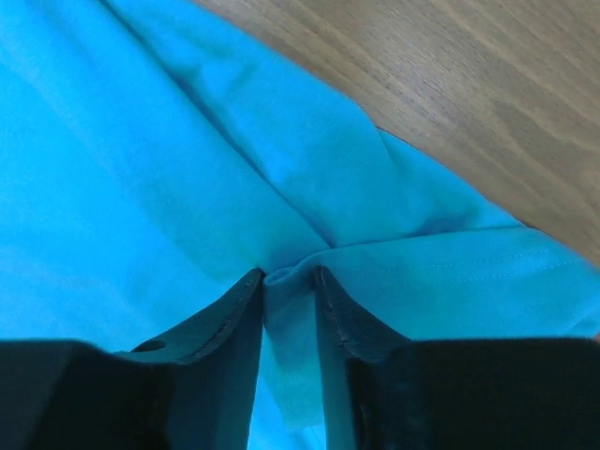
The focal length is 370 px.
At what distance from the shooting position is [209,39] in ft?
0.395

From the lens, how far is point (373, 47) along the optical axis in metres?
0.126

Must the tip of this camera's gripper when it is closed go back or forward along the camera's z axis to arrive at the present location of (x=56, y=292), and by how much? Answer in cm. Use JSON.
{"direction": "forward", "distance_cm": 2.1}

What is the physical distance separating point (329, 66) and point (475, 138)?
0.060 meters

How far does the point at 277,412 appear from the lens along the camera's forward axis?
7.03 inches

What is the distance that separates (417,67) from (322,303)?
8.7cm

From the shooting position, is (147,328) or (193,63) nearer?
(193,63)

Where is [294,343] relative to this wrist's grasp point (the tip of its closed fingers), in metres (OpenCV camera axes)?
(0.002, 0.029, 0.005)

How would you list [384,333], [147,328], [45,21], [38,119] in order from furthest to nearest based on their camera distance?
[147,328] > [38,119] > [45,21] > [384,333]

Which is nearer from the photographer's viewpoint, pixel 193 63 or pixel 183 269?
pixel 193 63

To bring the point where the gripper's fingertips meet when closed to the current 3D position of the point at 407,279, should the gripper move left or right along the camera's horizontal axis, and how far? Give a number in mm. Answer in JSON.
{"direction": "right", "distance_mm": 46}

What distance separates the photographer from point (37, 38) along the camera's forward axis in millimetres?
117

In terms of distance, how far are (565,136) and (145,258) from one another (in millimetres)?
172

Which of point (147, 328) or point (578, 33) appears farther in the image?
point (147, 328)

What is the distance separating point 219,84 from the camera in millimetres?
126

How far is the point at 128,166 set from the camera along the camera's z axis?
0.134 metres

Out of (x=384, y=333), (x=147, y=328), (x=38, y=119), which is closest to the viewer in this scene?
(x=384, y=333)

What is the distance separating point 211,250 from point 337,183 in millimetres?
58

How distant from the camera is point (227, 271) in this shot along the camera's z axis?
0.154 metres

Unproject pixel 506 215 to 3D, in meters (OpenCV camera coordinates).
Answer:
(0.079, -0.005, 0.141)

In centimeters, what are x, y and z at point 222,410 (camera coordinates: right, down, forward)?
(-1.6, 3.6, 7.3)

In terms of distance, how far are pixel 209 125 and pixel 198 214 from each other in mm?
34

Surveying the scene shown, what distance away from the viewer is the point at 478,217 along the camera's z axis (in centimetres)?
14.0

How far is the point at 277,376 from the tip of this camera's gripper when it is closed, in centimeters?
4.6

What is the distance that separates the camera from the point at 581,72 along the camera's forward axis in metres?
0.126

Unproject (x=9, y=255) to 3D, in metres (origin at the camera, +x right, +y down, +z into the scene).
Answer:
(-0.130, 0.012, 0.163)
